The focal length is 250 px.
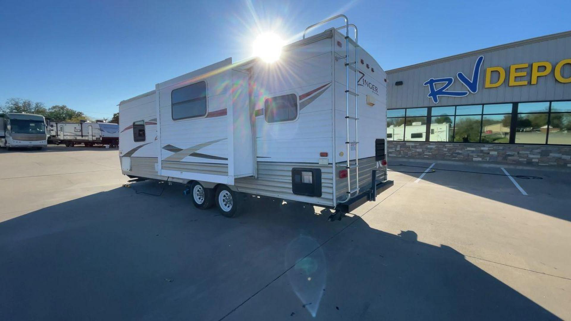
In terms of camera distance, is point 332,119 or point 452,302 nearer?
point 452,302

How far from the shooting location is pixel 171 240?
14.2ft

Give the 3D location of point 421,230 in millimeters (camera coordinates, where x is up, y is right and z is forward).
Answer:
(-1311, 2564, 4668)

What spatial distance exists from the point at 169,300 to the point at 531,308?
386cm

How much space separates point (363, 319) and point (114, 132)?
35907mm

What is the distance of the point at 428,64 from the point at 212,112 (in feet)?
48.4

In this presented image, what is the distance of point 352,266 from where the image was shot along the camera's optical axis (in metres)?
3.44

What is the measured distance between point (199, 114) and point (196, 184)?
1.78 metres

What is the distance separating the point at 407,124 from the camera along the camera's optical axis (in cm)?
1619

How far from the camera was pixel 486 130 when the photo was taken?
533 inches

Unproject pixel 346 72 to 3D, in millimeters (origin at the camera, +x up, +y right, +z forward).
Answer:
(1442, 994, 4059)

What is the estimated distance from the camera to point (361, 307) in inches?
104

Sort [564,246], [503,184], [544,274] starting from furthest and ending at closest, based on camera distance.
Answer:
[503,184] → [564,246] → [544,274]

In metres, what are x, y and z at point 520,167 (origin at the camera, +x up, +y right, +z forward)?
(-0.34, 11.53, 12.20)

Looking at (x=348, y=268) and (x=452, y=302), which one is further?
(x=348, y=268)

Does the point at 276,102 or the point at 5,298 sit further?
the point at 276,102

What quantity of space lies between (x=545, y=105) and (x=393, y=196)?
11099 mm

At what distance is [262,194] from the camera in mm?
4855

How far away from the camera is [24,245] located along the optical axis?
409 cm

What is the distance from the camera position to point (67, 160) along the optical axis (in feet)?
54.4

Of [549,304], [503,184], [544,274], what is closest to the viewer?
[549,304]

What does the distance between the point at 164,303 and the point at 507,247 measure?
5007 millimetres

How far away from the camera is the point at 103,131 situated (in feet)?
97.1
